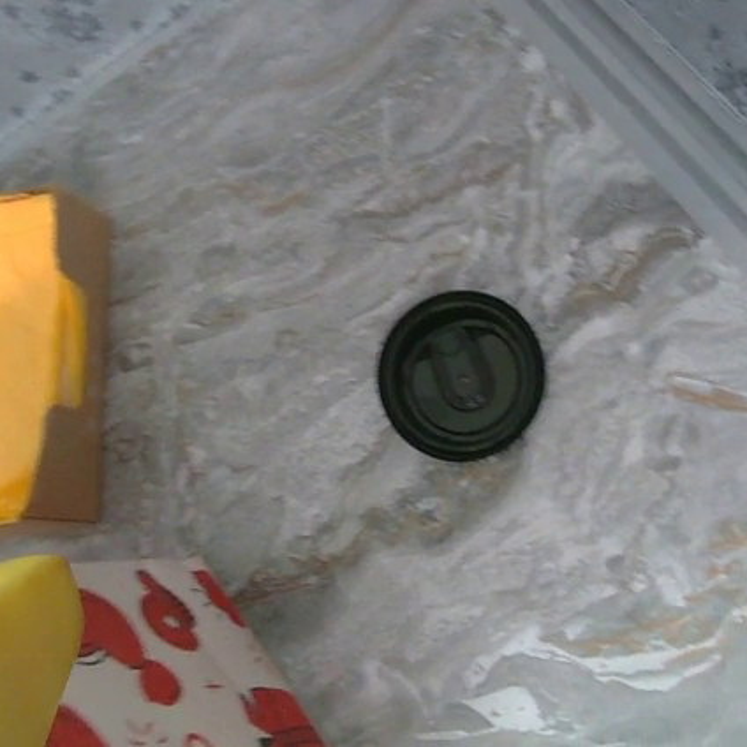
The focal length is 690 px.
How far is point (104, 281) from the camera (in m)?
0.46
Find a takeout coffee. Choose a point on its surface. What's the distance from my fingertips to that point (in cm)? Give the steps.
Where the fingertips would meet: at (418, 585), depth ≈ 9.3 cm
Takeout coffee: at (462, 376), depth ≈ 37.8 cm
Ahead = object depth − fingertip depth = 37.8 − 9.3 = 28.5 cm
Right of the fingertips ≈ 2.7 cm
Down from the fingertips ≈ -0.7 cm
Distance = √(ahead² + right² + down²) = √(28.5² + 2.7² + (-0.7)²) = 28.6 cm
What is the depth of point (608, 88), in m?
0.42
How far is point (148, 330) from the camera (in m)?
0.45
